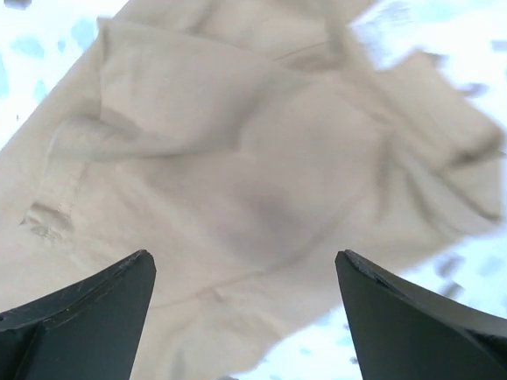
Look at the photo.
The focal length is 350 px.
> How big is the sideways gap from the hand to the label at (386,28), and which way (centimetres)?
From here, 7.8 cm right.
> how far left or right do the fingers have to go to be in line with the tan cloth at (227,137)
[centimetres]
Should be 1.1 cm left.
> How much approach distance remains between the fingertips and the label at (386,28) (centimetres)?
11.6 cm.
